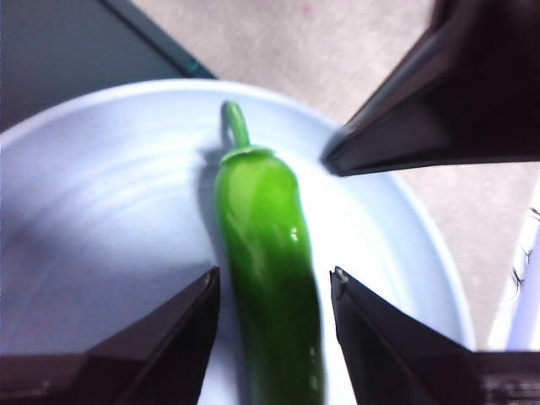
Question: How far apart are the fingertips and the green pepper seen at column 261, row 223? Use cm. Roughly is fine.
Answer: Around 2 centimetres, I'd say.

